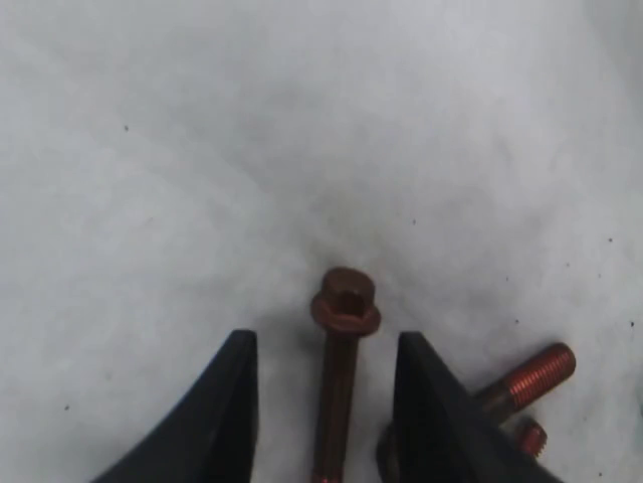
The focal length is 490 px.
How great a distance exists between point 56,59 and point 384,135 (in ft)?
0.31

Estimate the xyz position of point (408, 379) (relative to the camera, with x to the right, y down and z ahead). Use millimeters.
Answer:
(18, 33, 104)

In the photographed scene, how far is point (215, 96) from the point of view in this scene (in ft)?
0.47

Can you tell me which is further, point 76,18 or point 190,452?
point 76,18

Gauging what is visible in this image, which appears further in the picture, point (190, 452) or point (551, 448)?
point (551, 448)

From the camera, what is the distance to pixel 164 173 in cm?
13.9

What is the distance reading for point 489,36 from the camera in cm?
16.0

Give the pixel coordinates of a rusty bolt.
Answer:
(339, 373)

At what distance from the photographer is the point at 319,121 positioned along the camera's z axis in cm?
15.3

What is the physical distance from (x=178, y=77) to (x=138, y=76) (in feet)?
0.04

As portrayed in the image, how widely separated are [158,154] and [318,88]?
0.169ft

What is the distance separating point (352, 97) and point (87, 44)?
0.246 feet

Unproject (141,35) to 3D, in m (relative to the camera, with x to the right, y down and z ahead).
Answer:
(-0.049, -0.050, 0.136)

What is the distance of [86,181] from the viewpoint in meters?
0.13

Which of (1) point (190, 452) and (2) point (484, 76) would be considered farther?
(2) point (484, 76)

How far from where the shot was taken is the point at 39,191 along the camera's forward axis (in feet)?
0.43

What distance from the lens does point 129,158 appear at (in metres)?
0.14

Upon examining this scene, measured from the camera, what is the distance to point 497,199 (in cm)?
16.9
